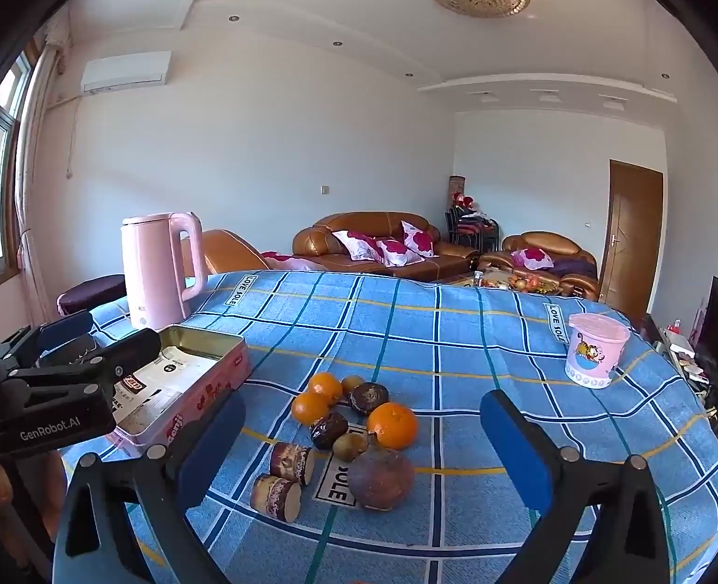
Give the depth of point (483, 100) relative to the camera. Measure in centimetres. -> Depth: 326.3 cm.
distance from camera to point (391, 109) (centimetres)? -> Roughly 316.7 cm from the viewpoint.
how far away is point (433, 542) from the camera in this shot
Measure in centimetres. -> Looks like 13.4 cm.
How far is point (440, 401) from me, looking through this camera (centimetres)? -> Maybe 29.0 cm.
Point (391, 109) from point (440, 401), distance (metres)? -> approx 3.833 m
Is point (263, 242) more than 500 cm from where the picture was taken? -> No.
